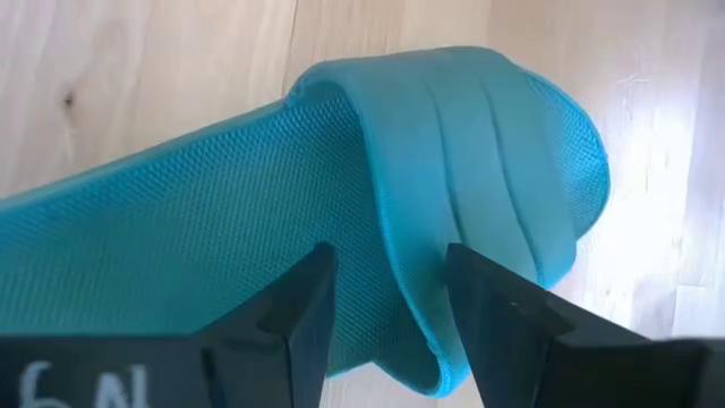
the teal-green slide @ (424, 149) gripper-relative location:
8 mm right; 32 mm up; 15 mm forward
